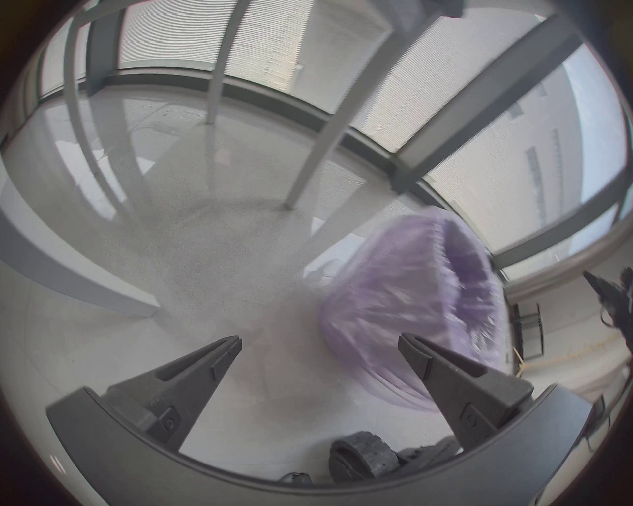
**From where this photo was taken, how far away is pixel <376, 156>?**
58.5 cm

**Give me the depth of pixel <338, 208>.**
43.9 cm

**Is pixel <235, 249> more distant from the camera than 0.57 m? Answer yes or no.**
no

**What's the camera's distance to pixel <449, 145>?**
39.7 cm

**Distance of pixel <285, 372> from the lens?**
23.9 cm

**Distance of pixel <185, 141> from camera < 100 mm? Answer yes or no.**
no

